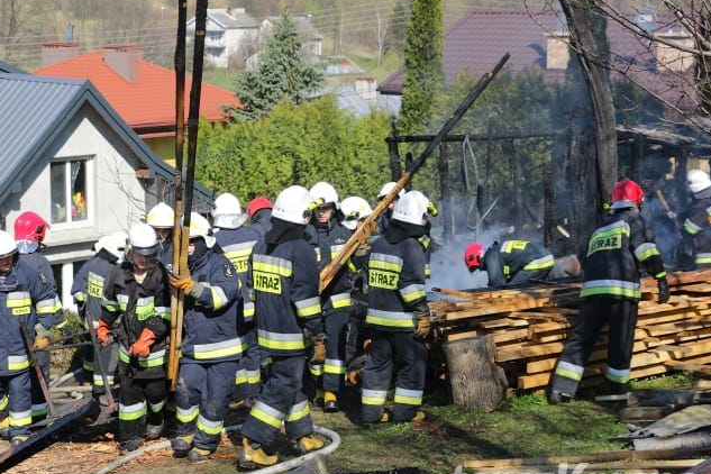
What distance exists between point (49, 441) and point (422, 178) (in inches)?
705

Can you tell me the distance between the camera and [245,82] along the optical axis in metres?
39.8

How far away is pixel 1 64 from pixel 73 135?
3226 millimetres

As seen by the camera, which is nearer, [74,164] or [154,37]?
[74,164]

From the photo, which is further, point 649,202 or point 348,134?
point 348,134

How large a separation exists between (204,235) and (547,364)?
11.3ft

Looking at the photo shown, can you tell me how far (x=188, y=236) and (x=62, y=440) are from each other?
7.86 feet

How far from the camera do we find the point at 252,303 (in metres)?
9.56

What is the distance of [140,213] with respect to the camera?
20986mm

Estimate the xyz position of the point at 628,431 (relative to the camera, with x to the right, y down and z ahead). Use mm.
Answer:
(2198, 1570, 8714)

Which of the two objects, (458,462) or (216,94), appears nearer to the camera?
(458,462)

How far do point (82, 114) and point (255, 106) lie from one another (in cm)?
1972

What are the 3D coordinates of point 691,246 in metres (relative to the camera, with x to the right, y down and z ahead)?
(4.55, 0.13, 14.65)

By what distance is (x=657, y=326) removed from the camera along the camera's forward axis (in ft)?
34.5

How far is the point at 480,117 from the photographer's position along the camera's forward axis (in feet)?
79.3

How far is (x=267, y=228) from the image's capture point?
11.1 metres

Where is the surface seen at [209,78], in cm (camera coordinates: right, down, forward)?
(-874, -951, 6399)

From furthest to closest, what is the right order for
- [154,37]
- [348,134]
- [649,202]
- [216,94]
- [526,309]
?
[154,37]
[216,94]
[348,134]
[649,202]
[526,309]

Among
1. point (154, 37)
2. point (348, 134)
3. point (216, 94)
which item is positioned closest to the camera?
point (348, 134)

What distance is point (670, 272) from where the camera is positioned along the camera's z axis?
38.6 ft

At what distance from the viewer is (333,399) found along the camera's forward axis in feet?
33.4

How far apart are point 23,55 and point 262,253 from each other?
55282 millimetres

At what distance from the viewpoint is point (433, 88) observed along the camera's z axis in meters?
28.9
